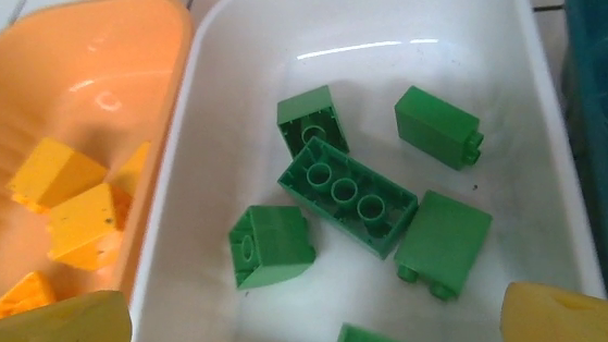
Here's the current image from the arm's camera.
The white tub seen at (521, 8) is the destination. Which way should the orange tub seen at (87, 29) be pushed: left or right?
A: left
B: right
B
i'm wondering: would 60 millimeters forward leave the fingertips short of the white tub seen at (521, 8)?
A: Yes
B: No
A
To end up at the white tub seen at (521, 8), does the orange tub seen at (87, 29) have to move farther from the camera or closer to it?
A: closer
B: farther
A
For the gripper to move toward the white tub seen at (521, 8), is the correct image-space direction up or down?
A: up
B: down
A
